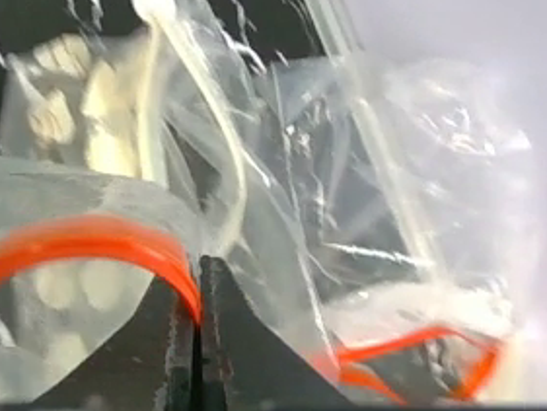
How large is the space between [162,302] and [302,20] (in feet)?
1.383

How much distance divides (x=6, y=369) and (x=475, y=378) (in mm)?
303

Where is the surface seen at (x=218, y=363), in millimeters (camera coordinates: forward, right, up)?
(93, -7, -19)

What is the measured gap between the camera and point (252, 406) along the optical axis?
79 millimetres

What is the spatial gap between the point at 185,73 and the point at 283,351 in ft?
0.804

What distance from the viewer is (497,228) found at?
17.53 inches

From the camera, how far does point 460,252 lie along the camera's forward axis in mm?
424

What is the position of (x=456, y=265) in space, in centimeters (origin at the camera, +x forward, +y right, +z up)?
(42.0, 9.7, -3.2)

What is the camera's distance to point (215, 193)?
0.344m

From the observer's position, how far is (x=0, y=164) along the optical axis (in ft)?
1.234

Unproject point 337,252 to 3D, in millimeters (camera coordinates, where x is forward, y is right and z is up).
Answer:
(380, 31, -23)

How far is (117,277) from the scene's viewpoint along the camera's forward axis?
0.360 meters

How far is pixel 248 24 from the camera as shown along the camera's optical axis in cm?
48.8

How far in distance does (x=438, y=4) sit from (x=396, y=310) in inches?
8.66

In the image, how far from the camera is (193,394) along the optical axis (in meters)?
0.091

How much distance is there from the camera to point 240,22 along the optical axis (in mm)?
485

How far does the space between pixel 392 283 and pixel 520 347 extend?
0.555 ft

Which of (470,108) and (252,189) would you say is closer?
(252,189)

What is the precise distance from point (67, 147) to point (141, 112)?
0.040 meters
